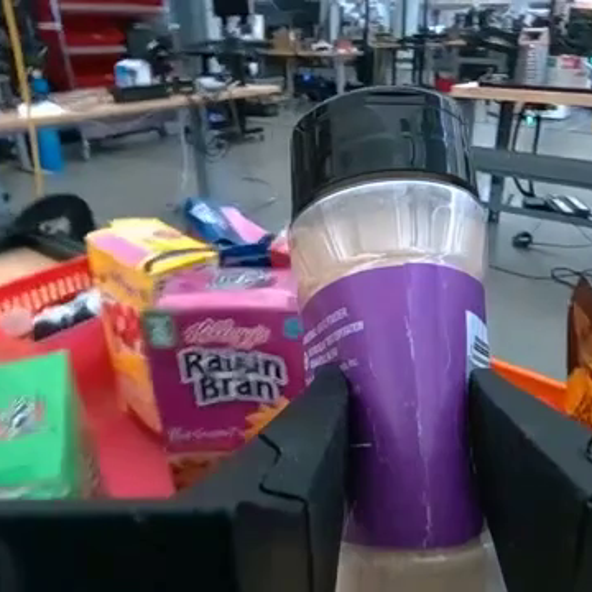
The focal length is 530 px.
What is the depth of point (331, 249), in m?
0.106
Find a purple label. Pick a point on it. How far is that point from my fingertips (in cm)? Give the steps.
Where the fingertips would meet: at (404, 389), depth ≈ 10.9 cm
Purple label: at (395, 319), depth ≈ 9.8 cm
Ahead = object depth − fingertip depth = 9.8 − 10.9 = -1.1 cm
Right of the fingertips ≈ -0.3 cm
Down from the fingertips ≈ -1.5 cm
Distance = √(ahead² + right² + down²) = √((-1.1)² + (-0.3)² + (-1.5)²) = 1.9 cm
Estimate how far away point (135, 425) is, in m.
0.337
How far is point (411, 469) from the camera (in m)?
0.090
